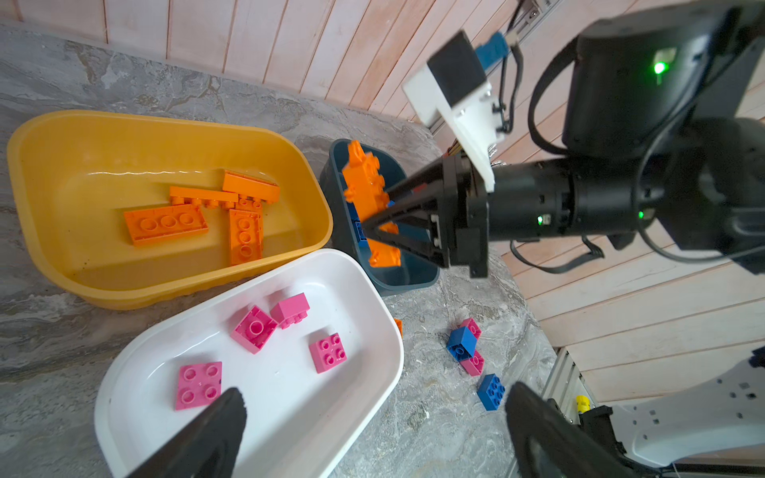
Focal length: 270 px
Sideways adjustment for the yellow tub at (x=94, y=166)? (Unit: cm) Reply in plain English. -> The lateral shift required before the jaws line up with the yellow tub at (x=94, y=166) is 27.1 centimetres left.
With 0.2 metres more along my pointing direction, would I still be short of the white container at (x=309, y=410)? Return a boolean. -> false
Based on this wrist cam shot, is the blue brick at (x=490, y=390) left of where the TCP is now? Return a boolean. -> false
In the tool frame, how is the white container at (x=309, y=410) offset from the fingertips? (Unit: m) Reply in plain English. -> The TCP reaches the white container at (x=309, y=410) after a tool-frame translation of 0.067 metres left, 0.188 metres down and 0.121 metres forward.
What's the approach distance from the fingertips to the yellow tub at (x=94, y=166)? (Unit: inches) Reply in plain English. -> Looking down the gripper's axis, the fingertips are behind the yellow tub at (x=94, y=166) by 8.2 inches.
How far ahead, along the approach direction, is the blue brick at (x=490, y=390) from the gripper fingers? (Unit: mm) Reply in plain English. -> Looking down the gripper's axis, the fingertips are behind the blue brick at (x=490, y=390) by 232 millimetres.
